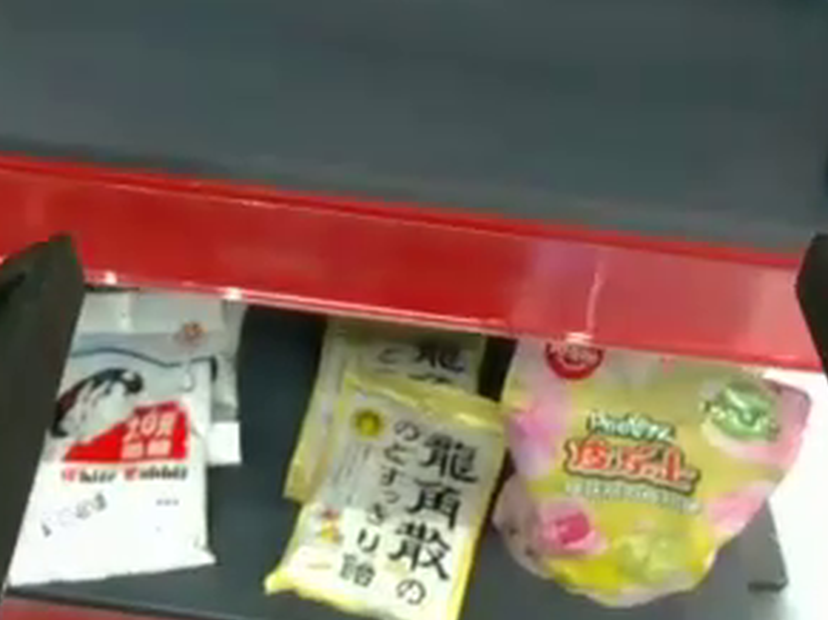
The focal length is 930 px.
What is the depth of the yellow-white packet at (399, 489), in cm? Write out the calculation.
Physical size: about 18.8 cm
Edges: (359, 612), (434, 385)
Apparent size = sqrt((434 - 359)^2 + (612 - 385)^2) = 239 px
Distance from the camera = focal length * physical size / apparent size = 930 * 18.8 / 239 = 73.2 cm
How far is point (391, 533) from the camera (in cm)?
67.4
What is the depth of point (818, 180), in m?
0.320
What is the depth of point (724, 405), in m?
0.562
